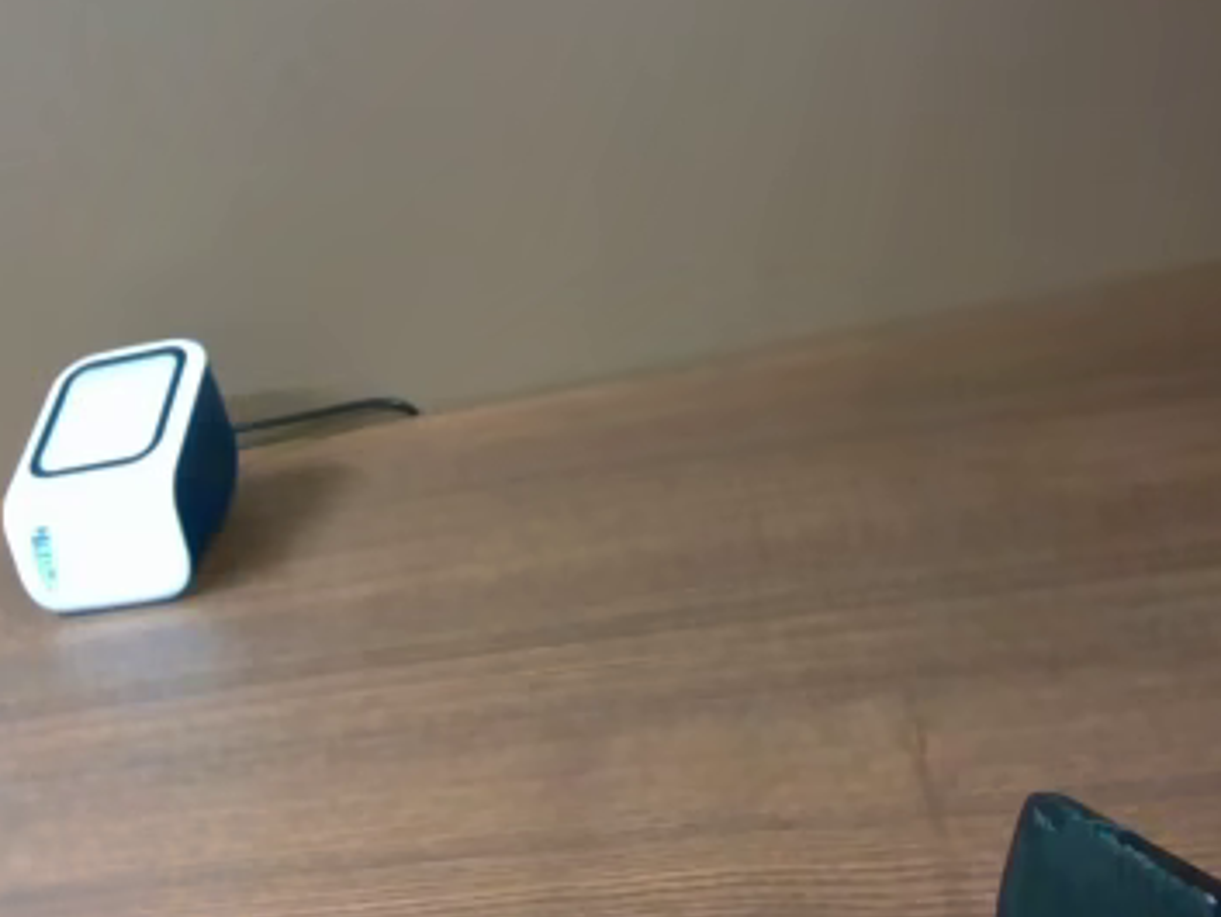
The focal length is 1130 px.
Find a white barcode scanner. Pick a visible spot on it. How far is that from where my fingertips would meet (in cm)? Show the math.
Where the fingertips would meet: pixel (461, 844), depth ≈ 9.5 cm
White barcode scanner: pixel (122, 482), depth ≈ 51.1 cm
Ahead = object depth - fingertip depth = 51.1 - 9.5 = 41.6 cm
Right of the fingertips ≈ -15.5 cm
Down from the fingertips ≈ -1.2 cm
Straight-line distance = sqrt(ahead^2 + right^2 + down^2) = sqrt(41.6^2 + (-15.5)^2 + (-1.2)^2) = 44.4 cm
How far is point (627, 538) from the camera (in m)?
0.476
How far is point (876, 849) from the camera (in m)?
0.305
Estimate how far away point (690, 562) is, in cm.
44.9
